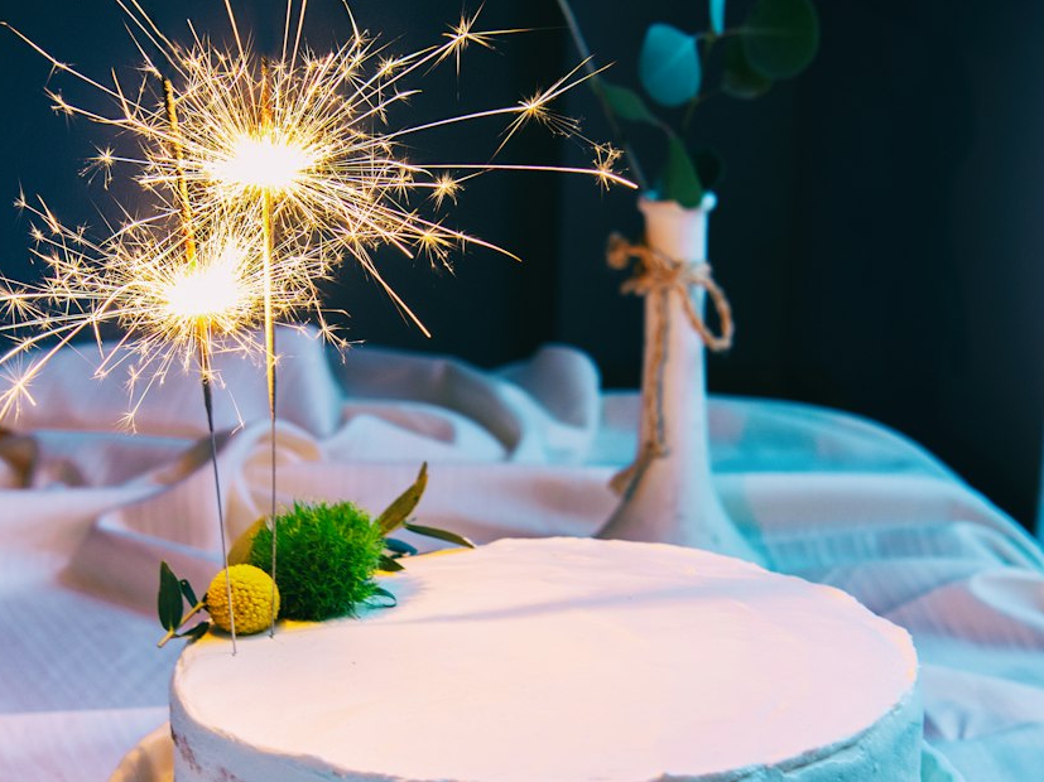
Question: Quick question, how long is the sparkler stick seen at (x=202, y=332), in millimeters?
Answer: 182 mm

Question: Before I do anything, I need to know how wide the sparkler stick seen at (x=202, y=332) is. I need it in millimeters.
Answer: 4 mm

